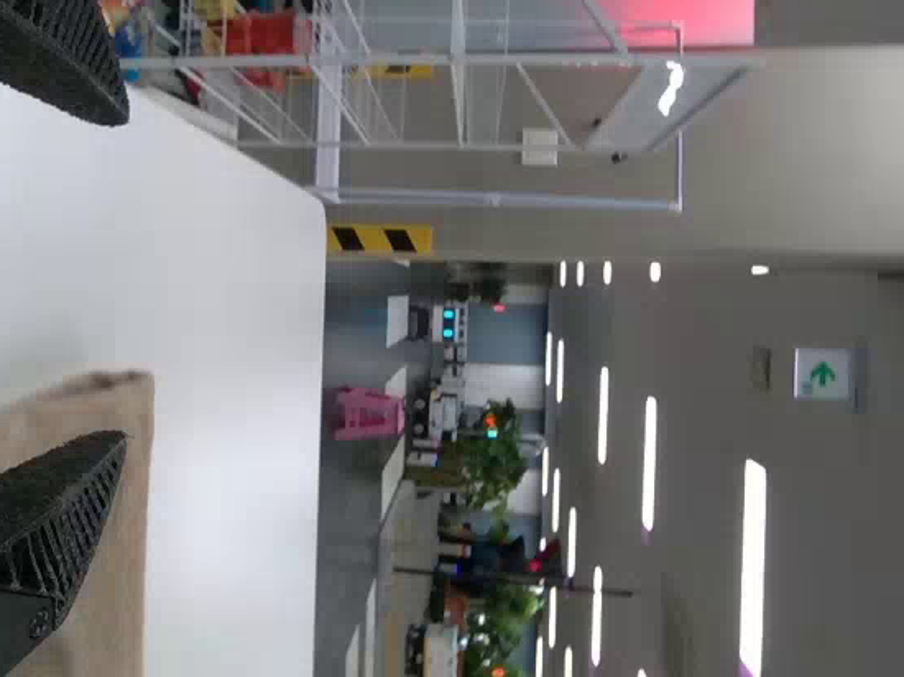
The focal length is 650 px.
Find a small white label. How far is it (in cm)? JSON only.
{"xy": [822, 372], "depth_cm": 289.3}
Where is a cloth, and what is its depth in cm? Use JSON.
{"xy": [61, 418], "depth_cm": 27.7}
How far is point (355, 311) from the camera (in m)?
5.12
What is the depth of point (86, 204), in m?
0.30
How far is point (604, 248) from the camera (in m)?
2.17
